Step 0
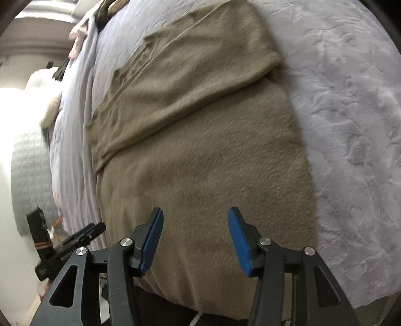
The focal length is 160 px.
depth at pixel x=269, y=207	0.131m
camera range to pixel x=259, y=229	0.134m
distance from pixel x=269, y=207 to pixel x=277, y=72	0.138m
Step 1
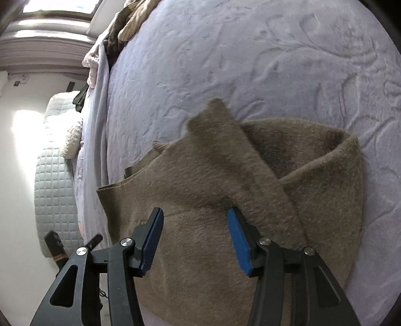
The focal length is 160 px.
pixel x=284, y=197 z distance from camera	0.096m
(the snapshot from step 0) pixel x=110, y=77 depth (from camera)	0.335m
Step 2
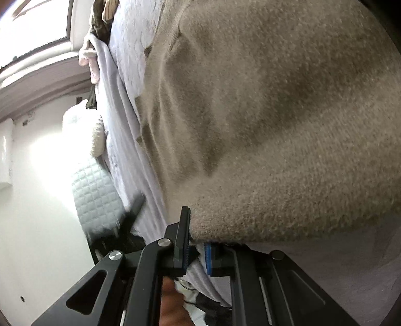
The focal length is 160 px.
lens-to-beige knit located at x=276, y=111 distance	0.087m
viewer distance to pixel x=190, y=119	0.153m
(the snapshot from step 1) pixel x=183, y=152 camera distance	0.168m
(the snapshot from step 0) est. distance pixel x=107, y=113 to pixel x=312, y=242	0.439m
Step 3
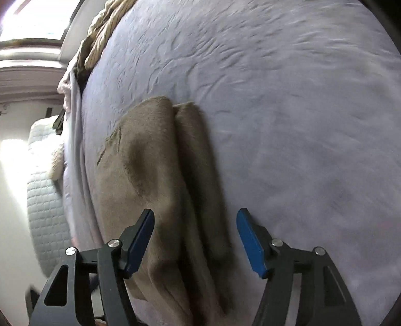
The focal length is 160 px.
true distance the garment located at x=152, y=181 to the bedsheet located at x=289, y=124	0.120m
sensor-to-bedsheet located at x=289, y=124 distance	0.092m
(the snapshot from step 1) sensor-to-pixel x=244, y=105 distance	0.125m
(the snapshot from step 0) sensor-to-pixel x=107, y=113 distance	0.325m
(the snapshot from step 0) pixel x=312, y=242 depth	0.103m
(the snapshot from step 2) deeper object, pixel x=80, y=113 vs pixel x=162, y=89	Pixel x=80, y=113
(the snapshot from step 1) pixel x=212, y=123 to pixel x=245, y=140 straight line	0.037m
